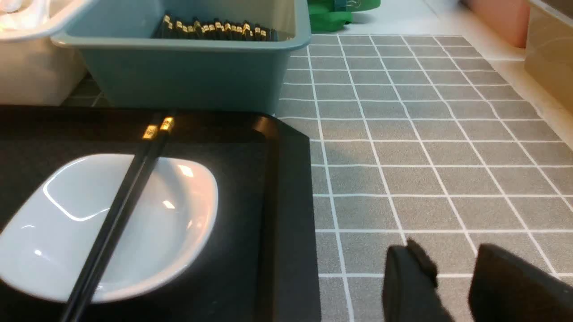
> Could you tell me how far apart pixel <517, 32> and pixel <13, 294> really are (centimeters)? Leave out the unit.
69.5
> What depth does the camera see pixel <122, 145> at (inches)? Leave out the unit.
14.9
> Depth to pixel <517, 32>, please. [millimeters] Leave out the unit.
622
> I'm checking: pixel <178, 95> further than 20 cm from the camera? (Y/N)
Y
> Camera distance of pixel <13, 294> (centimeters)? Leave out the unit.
25.4
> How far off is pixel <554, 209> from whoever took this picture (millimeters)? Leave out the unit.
345
